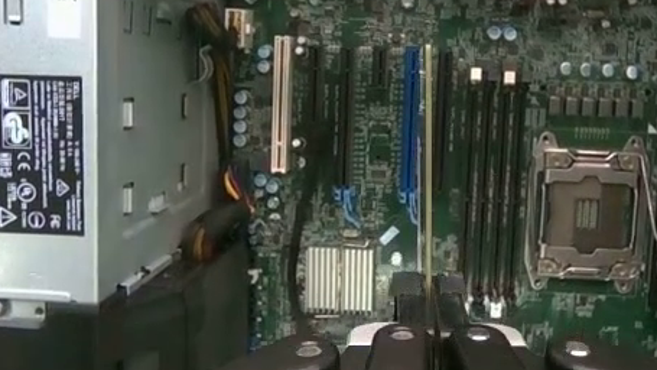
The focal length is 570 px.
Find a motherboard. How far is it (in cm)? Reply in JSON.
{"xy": [523, 135], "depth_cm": 36.4}
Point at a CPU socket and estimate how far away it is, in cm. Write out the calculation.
Position in the image: (588, 207)
Endpoints: (583, 279), (589, 150)
Span in pixels = √((589 − 583)² + (279 − 150)²) = 129 px
True span ≈ 8.3 cm
Distance = focal length × true span ÷ span in pixels = 570 × 8.3 ÷ 129 = 36.7 cm
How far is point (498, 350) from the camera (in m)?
0.103
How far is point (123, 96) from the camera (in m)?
0.247
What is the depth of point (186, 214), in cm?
32.1
